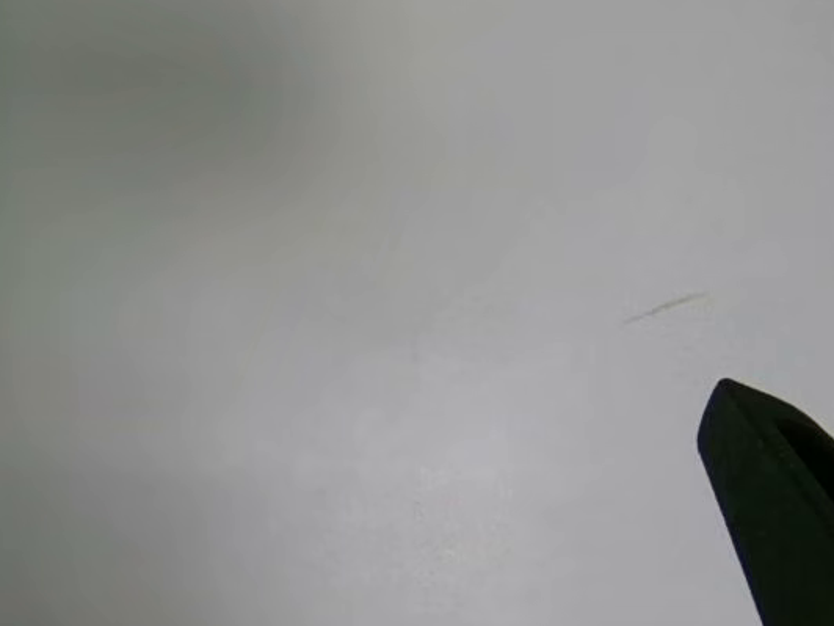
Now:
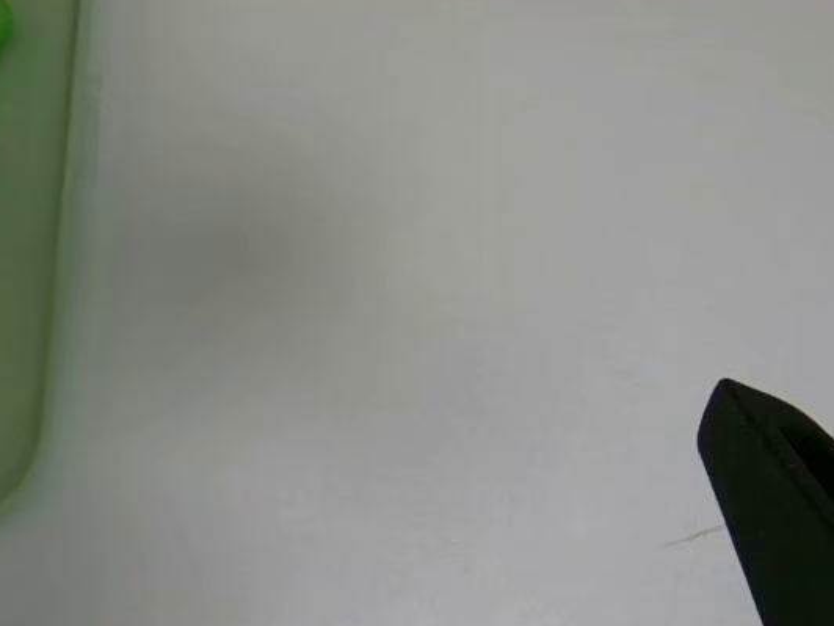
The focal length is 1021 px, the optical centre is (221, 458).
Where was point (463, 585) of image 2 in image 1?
[409, 377]
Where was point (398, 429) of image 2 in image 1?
[334, 208]
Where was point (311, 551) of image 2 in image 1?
[244, 350]
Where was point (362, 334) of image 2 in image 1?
[290, 101]
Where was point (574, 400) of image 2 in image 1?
[529, 165]
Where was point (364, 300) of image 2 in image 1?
[290, 60]
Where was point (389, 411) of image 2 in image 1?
[323, 189]
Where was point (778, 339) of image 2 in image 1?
[758, 82]
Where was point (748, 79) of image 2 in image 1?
out of view
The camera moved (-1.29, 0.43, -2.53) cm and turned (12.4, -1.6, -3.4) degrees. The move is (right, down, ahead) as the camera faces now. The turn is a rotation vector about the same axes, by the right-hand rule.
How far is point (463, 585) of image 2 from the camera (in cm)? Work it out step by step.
In image 1: (409, 377)
Lens distortion: small
Without the rotation = (409, 377) rotated by (-12.4, 1.6, 3.4) degrees = (438, 611)
Shift in y = 611 - 585 = 26 px
Pixels from centre = 611 - 458 = 153 px
Depth = (focal length * move down - pixels from centre * move ahead) / shift = (1021 * 0.43 - 153 * (-2.53)) / 26 = (439.03 - (-387.09)) / 26 = 826.12 / 26 = 31.8 cm
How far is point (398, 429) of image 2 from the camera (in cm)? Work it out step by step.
In image 1: (334, 208)
Lens distortion: small
Without the rotation = (334, 208) rotated by (-12.4, 1.6, 3.4) degrees = (367, 441)
Shift in x = 367 - 398 = -31 px
Pixels from centre = 367 - 221 = 146 px
Depth = (focal length * move right - pixels from centre * move ahead) / shift = (1021 * (-1.29) - 146 * (-2.53)) / (-31) = (-1317.09 - (-369.38)) / (-31) = -947.71 / (-31) = 30.6 cm
